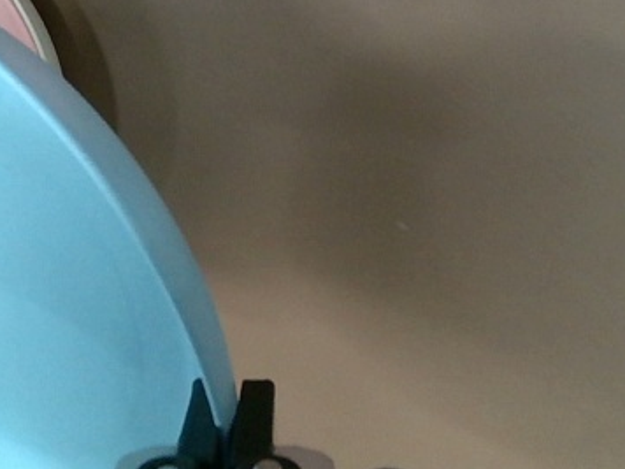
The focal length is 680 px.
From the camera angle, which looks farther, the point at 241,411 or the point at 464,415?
the point at 464,415

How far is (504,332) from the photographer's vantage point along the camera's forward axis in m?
0.339

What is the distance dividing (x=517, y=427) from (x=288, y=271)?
0.142 meters

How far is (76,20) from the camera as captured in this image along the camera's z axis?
1.197 feet

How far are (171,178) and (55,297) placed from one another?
229mm

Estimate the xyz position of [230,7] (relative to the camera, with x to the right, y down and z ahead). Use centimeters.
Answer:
(-4.0, -11.1, 32.2)

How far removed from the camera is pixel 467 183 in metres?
0.312

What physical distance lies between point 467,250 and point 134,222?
0.753 ft

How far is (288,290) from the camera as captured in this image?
387 mm

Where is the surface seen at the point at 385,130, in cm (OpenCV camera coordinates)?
(3.4, -4.9, 31.7)

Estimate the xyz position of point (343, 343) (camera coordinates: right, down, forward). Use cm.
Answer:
(1.6, 6.0, 38.7)

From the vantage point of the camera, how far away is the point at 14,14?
0.357 m

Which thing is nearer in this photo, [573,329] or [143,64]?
[573,329]

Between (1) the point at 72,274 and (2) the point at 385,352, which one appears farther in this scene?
(2) the point at 385,352

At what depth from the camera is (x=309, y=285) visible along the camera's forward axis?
14.91 inches

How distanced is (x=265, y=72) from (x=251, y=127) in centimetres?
3.1

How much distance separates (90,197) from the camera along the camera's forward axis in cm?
14.4

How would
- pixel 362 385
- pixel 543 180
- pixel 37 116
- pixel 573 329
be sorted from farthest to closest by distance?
pixel 362 385 → pixel 573 329 → pixel 543 180 → pixel 37 116

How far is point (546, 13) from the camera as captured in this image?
0.265 metres

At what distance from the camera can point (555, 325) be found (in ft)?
1.068

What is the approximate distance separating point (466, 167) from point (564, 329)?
8.9 centimetres

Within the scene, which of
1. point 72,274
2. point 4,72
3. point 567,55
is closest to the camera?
point 4,72

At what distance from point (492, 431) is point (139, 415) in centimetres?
24.5
